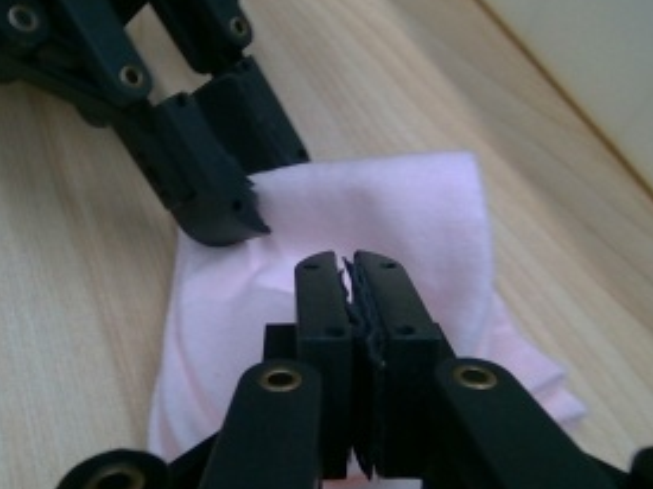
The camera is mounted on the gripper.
is the spot at x=155, y=388 further away than 20 centimeters from cam
=> No.
Give me the depth of the spot at x=62, y=174.
=> 15.4 centimeters.
What's the depth to the spot at x=407, y=205?
=> 11.1 centimeters.
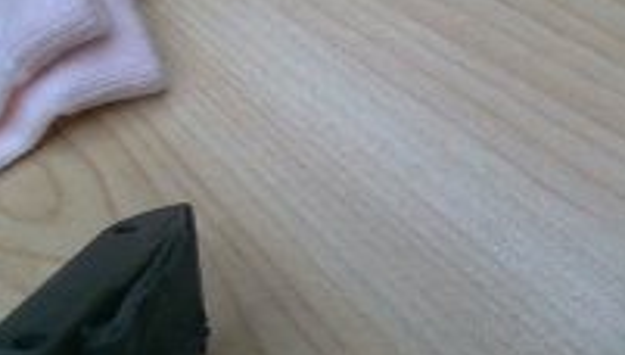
is the spot at x=191, y=185 further away than 15 centimeters from cam
=> No.
Give me the depth of the spot at x=611, y=222.
=> 10.6 centimeters.
What's the depth to the spot at x=579, y=151?
=> 11.3 centimeters.
